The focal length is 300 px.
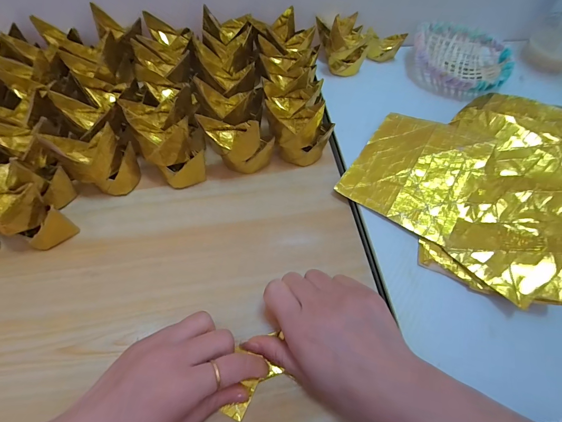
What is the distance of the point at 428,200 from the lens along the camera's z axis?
0.927ft

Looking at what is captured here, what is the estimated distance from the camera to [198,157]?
0.28 m

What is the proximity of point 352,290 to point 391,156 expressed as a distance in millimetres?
158

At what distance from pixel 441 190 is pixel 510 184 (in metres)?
0.06

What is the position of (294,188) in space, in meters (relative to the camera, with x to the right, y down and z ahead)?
(0.014, -0.023, 0.306)

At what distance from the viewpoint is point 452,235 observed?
0.27 metres

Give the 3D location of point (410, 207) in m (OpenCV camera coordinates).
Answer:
(0.124, -0.004, 0.283)

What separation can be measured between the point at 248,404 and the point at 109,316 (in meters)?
0.13

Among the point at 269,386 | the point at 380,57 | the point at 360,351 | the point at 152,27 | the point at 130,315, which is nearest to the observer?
the point at 360,351

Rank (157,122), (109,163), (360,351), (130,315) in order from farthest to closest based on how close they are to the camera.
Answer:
1. (157,122)
2. (109,163)
3. (130,315)
4. (360,351)

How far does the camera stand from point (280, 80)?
329 millimetres

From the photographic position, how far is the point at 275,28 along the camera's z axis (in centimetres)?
37.4

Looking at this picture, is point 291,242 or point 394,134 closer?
point 291,242

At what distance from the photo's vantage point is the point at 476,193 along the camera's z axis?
0.28 meters

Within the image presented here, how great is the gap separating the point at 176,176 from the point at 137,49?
14.3 cm

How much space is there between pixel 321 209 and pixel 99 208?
0.22 m

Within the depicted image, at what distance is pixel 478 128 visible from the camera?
0.31 m

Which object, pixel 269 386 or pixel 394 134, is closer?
pixel 269 386

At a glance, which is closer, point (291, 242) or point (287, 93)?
point (291, 242)

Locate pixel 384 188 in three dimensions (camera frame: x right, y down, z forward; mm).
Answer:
(103, -23, 295)

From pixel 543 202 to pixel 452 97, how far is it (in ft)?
0.61

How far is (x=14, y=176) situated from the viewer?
0.814 feet

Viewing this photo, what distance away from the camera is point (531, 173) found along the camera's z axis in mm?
278
